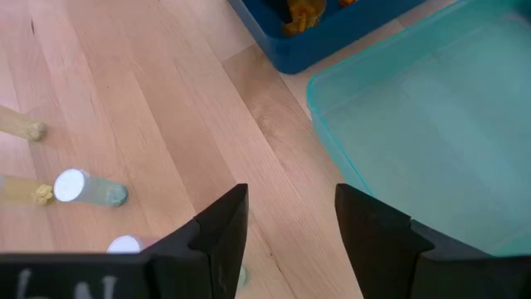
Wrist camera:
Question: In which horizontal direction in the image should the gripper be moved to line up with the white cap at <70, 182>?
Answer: Left.

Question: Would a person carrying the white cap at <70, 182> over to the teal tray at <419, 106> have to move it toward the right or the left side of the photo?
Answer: Right.

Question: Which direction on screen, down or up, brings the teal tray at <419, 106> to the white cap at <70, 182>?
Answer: Down.

